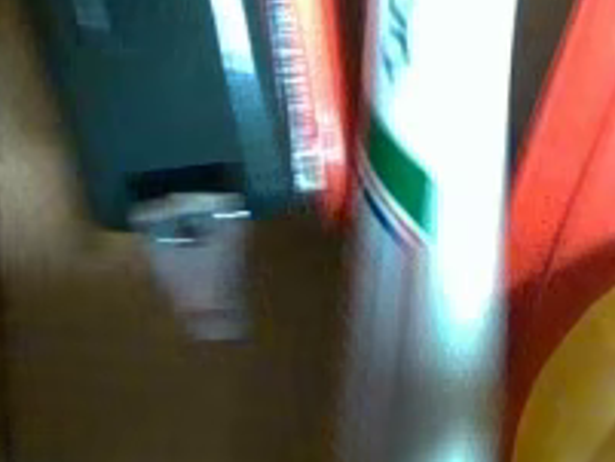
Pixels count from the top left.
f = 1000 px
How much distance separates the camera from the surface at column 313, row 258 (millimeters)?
~121 millimetres.
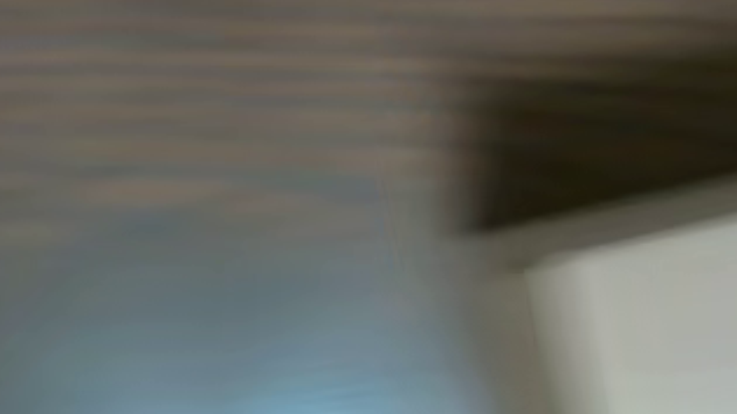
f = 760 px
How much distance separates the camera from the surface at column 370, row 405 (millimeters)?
~311 millimetres.
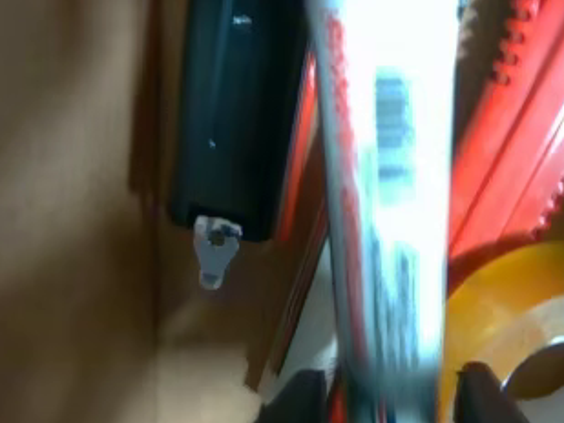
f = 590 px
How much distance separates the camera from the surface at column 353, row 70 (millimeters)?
~64 millimetres.
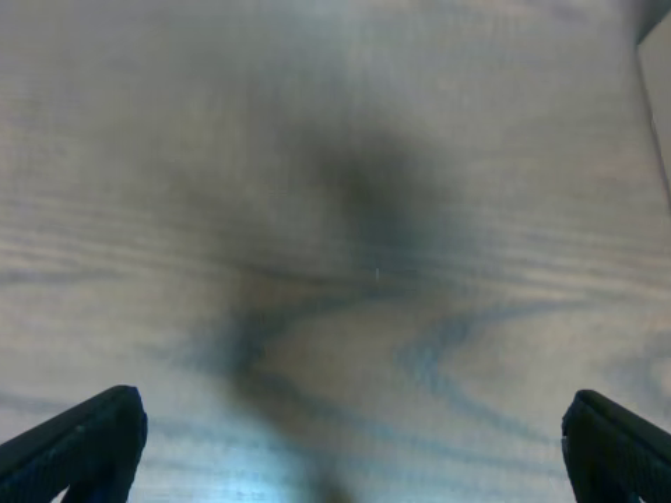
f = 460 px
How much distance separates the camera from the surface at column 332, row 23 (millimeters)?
~276 millimetres.
